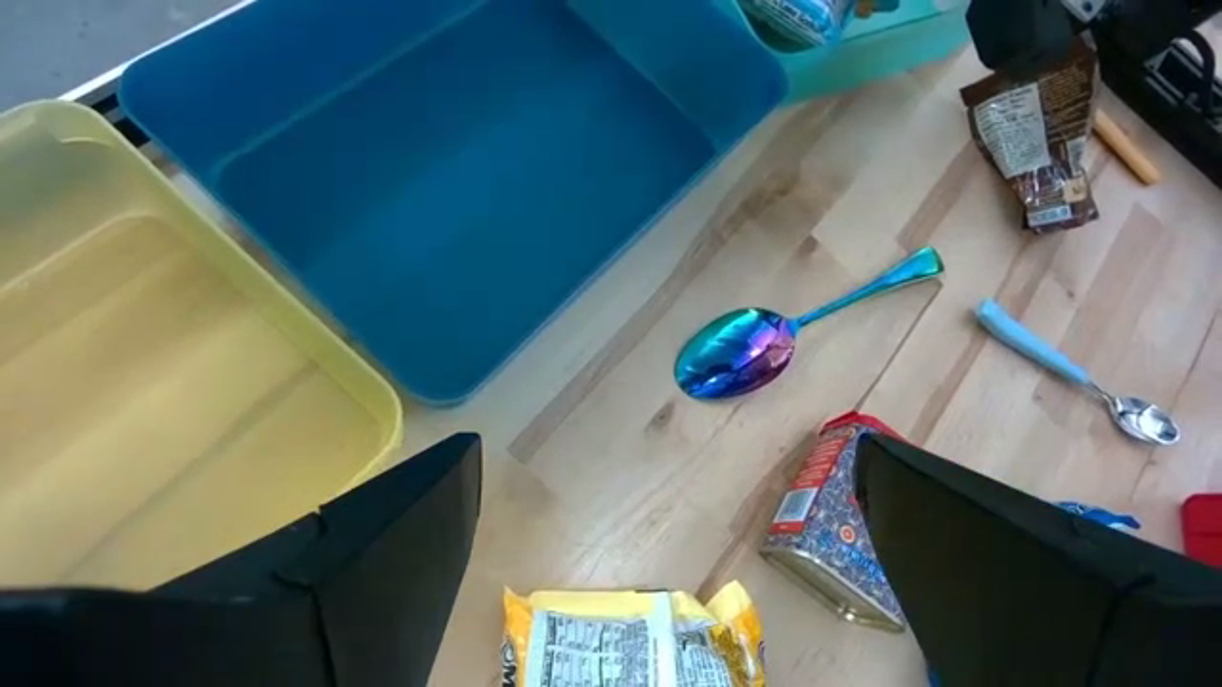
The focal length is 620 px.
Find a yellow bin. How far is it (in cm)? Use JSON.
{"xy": [197, 413], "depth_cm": 26.6}
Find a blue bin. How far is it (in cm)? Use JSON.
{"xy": [443, 144], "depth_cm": 33.5}
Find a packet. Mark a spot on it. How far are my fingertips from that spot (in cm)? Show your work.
Where the fingertips would meet: pixel (673, 457), depth ≈ 11.0 cm
Packet: pixel (1033, 113), depth ≈ 41.2 cm
Ahead = object depth − fingertip depth = 41.2 − 11.0 = 30.2 cm
Right of the fingertips ≈ 27.1 cm
Down from the fingertips ≈ -17.8 cm
Distance = √(ahead² + right² + down²) = √(30.2² + 27.1² + (-17.8)²) = 44.3 cm
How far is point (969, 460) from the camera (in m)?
0.36
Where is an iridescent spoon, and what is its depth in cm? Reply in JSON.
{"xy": [736, 355], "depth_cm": 32.4}
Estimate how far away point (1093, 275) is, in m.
0.43
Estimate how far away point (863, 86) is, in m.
0.43
